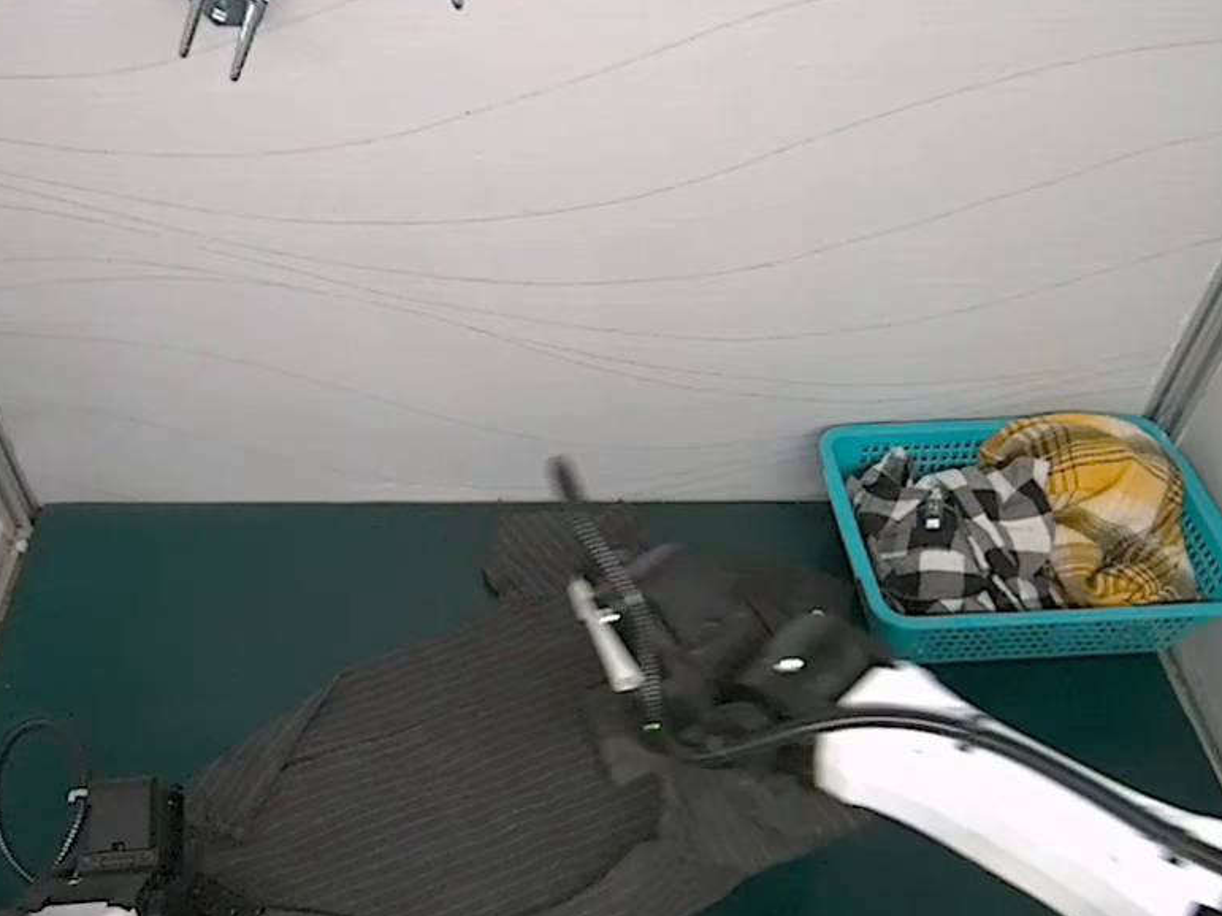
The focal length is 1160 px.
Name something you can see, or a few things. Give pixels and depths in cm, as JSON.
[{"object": "yellow plaid shirt", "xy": [1127, 539], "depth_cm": 108.8}]
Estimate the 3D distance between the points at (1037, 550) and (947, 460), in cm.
15.1
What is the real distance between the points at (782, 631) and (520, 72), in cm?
54.9
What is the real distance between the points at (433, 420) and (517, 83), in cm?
36.7
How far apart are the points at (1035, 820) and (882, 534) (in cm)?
62.9
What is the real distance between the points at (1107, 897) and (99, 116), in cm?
91.5
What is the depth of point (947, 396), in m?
1.199
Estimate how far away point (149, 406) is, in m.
1.182
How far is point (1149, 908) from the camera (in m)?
0.468
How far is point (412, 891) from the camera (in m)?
0.951
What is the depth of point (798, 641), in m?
0.617
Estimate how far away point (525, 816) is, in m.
0.990
